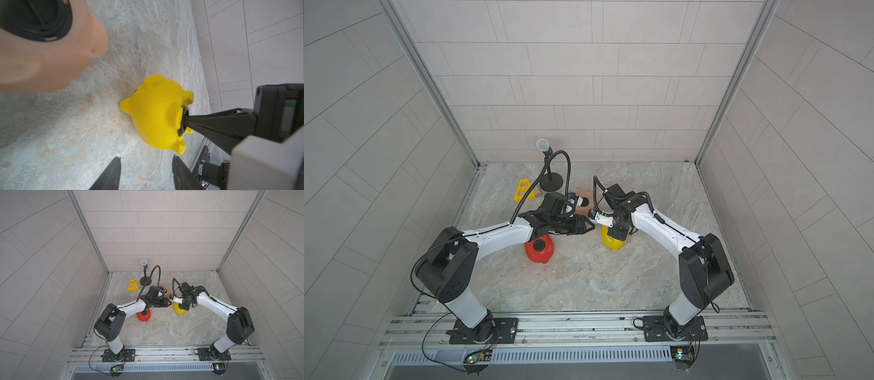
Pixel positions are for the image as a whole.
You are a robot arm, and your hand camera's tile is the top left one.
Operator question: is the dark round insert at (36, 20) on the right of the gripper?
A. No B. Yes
A.
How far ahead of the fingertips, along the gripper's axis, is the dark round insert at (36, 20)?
1.5 centimetres
